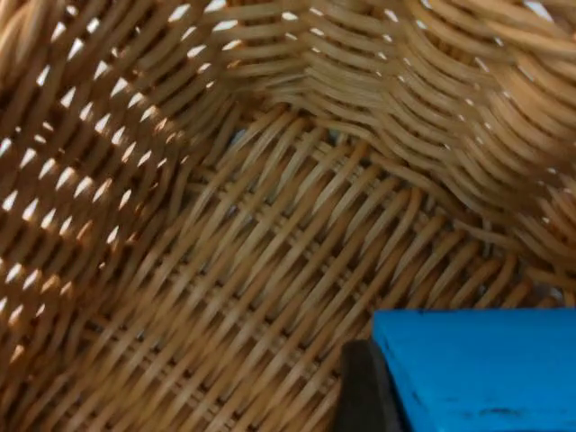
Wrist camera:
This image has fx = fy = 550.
Guess how far point (x=27, y=42) is from the lens. Answer in centimeters.
Roughly 9.9 centimetres
Between point (x=86, y=36) and point (x=132, y=191), which is at greater depth?
Point (x=132, y=191)
7.6 centimetres: is the weave seen at (x=253, y=244) farther than that from the camera? Answer yes or no.
Yes
